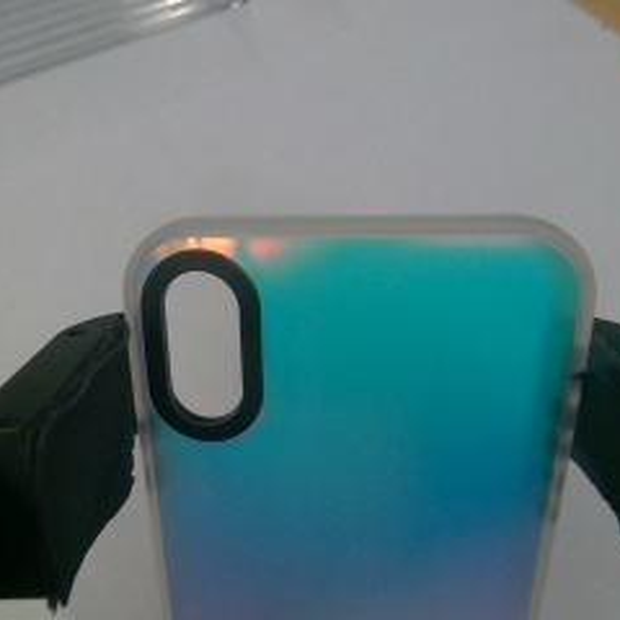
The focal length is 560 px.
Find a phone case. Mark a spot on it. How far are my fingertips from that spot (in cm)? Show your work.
Where the fingertips would meet: pixel (337, 352), depth ≈ 11.2 cm
Phone case: pixel (352, 502), depth ≈ 9.4 cm
Ahead = object depth − fingertip depth = 9.4 − 11.2 = -1.8 cm
Right of the fingertips ≈ 0.1 cm
Down from the fingertips ≈ 2.4 cm
Distance = √(ahead² + right² + down²) = √((-1.8)² + 0.1² + 2.4²) = 3.0 cm
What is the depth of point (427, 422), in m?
0.09
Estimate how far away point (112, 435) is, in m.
0.08
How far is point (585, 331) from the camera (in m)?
0.09
